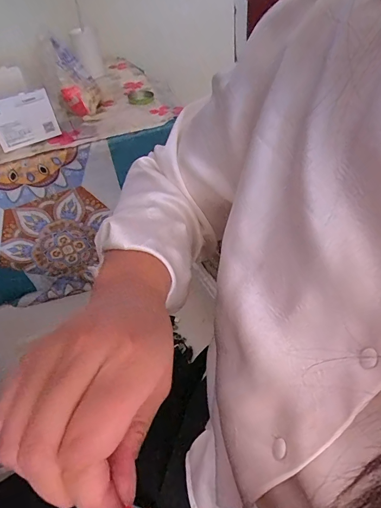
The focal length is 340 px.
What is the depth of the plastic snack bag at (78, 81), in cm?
75.9
